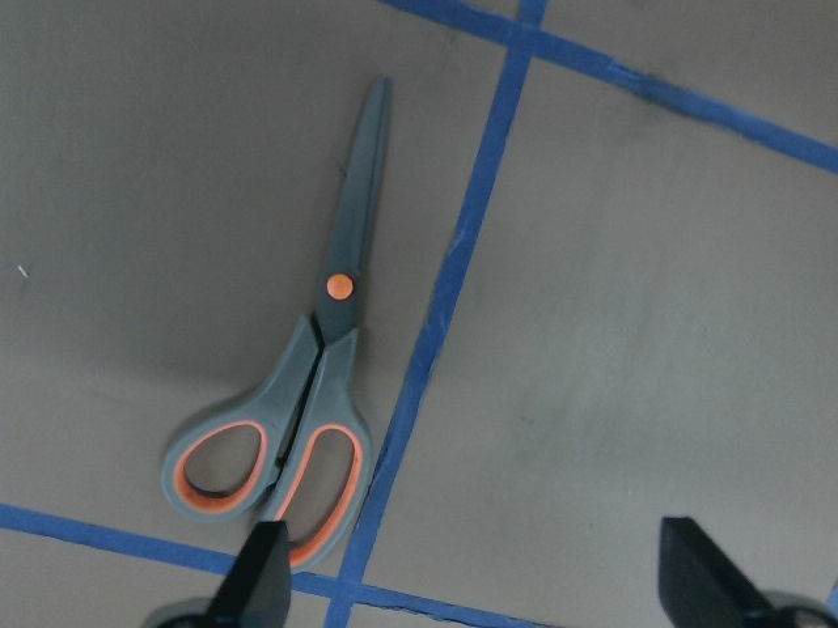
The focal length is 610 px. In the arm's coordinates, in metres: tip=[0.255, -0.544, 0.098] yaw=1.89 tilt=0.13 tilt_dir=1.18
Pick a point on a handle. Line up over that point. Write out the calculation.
Handle: at (330, 411)
Spot straight below the gripper: (427, 406)
Error right in the image ≈ -0.041 m
Error up in the image ≈ 0.003 m
Image right, in the arm's axes = (cos(yaw), sin(yaw)) = (cos(1.89), sin(1.89)) = (-0.314, 0.949)
Image up, in the arm's axes = (-sin(yaw), cos(yaw)) = (-0.949, -0.314)
Move = error right × image right + error up × image up = -0.041 × (-0.314, 0.949) + 0.003 × (-0.949, -0.314) = (0.010, -0.040) m
Goal = tip + move = (0.255, -0.544) + (0.010, -0.040) = (0.265, -0.584) m
Length of the move = √(0.010² + (-0.040)²) = 0.041 m
Lined up already (within 0.02 m)? 0.041 ≥ 0.02, so no
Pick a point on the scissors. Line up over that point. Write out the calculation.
Scissors: at (301, 404)
Spot straight below the gripper: (427, 406)
Error right in the image ≈ -0.053 m
Error up in the image ≈ 0.005 m
Image right, in the arm's axes = (cos(yaw), sin(yaw)) = (cos(1.89), sin(1.89)) = (-0.314, 0.949)
Image up, in the arm's axes = (-sin(yaw), cos(yaw)) = (-0.949, -0.314)
Move = error right × image right + error up × image up = -0.053 × (-0.314, 0.949) + 0.005 × (-0.949, -0.314) = (0.012, -0.052) m
Goal = tip + move = (0.255, -0.544) + (0.012, -0.052) = (0.267, -0.596) m
Length of the move = √(0.012² + (-0.052)²) = 0.053 m
Lined up already (within 0.02 m)? 0.053 ≥ 0.02, so no
